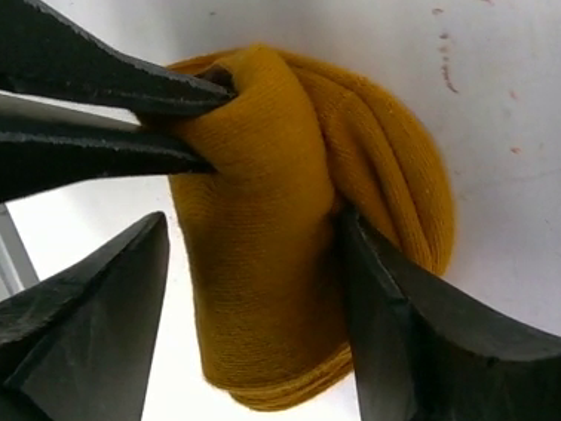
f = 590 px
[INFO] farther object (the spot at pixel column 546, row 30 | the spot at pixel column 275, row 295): spot at pixel column 275, row 295
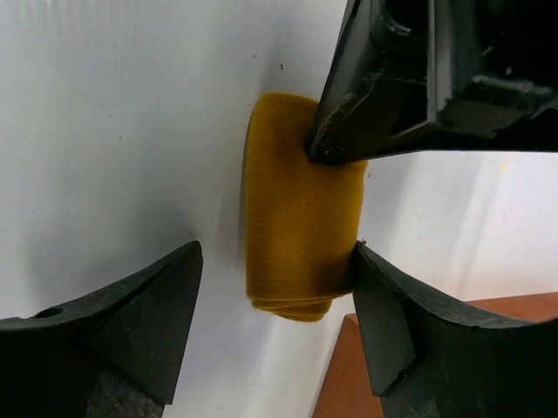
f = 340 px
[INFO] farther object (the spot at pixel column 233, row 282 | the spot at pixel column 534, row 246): spot at pixel column 534, row 246
